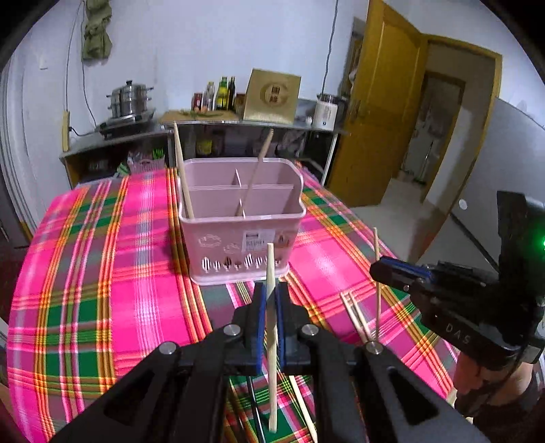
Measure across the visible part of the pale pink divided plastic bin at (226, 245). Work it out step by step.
Real size ≈ 16.8 cm
Edges: (240, 158), (244, 280)
Size in pixels = √((244 - 240)² + (280 - 158)²) = 122 px
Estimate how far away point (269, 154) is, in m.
1.510
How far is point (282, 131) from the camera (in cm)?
140.6
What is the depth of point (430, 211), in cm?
229.3
